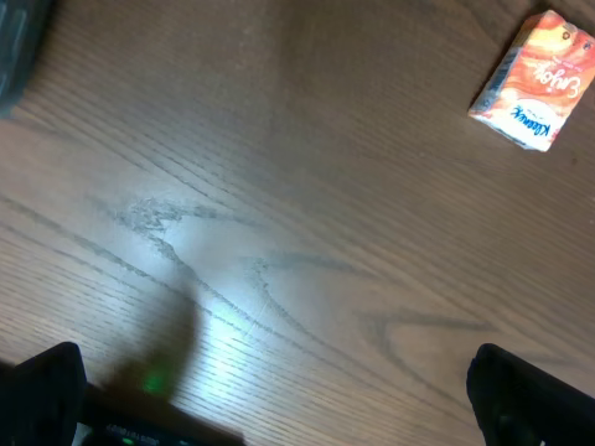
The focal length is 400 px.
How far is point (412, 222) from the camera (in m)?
0.311
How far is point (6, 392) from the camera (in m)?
0.071
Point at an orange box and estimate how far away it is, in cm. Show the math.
Location: (554, 60)
Opposite edges: (503, 58), (575, 104)
Size in the image = √((575 − 503)² + (104 − 58)²) = 85 px
True size ≈ 5.4 cm
Depth = focal length × true size / size in the image = 400 × 5.4 / 85 = 25.4 cm
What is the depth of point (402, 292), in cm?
32.8
